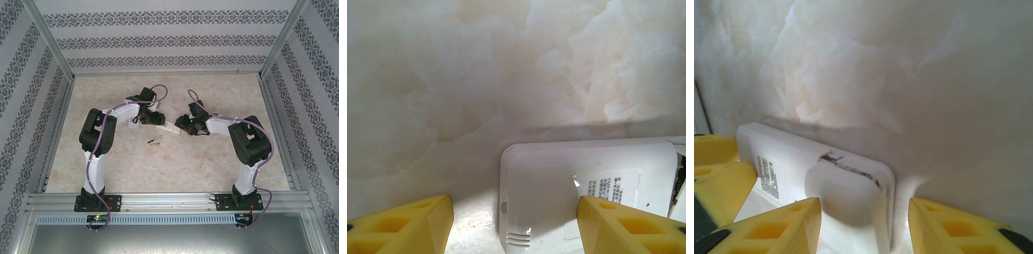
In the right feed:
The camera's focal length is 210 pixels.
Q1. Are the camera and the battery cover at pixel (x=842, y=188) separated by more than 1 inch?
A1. Yes.

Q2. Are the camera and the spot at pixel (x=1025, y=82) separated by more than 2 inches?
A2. Yes.

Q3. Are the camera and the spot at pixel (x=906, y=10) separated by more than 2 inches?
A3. Yes.

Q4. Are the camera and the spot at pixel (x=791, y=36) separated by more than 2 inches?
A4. Yes.

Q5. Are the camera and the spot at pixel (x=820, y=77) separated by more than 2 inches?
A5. Yes.

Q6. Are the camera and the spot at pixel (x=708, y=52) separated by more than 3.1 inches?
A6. Yes.

